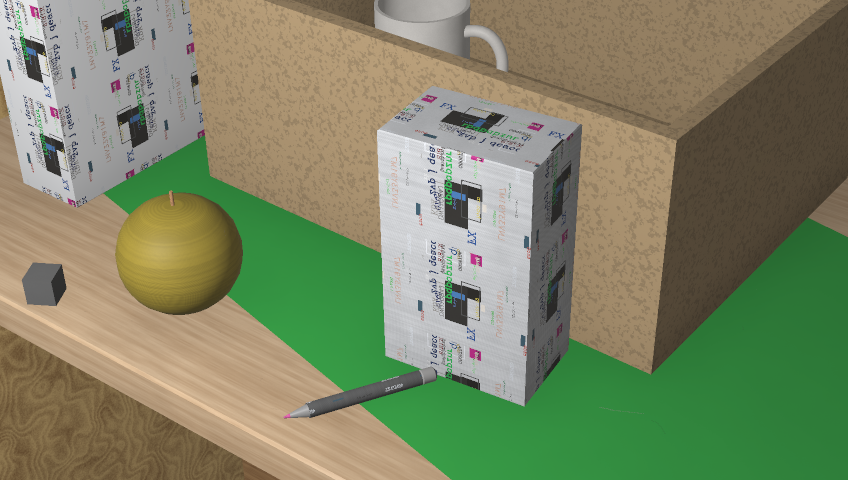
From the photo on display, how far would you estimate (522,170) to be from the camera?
2.342 feet

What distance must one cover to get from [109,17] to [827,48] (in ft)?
1.67

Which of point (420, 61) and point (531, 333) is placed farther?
point (420, 61)

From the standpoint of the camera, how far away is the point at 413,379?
0.81 meters

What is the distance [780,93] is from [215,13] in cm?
39.7

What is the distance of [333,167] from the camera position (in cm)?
93.5

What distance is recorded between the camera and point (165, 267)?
838 millimetres

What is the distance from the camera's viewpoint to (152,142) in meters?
1.04

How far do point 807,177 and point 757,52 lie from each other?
0.12m

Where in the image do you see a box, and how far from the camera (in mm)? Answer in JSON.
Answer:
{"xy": [478, 240], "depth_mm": 755}

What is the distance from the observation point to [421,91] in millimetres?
844

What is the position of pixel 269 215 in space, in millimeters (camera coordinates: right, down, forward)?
(-117, -18, 988)

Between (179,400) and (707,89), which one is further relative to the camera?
(707,89)

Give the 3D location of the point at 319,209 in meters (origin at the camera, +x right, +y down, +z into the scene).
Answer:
(-0.077, -0.023, 0.968)

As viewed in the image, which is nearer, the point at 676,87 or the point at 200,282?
the point at 200,282

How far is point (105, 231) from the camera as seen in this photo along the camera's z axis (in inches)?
38.34

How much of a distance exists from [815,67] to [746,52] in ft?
0.47

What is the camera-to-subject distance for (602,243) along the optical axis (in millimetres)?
804
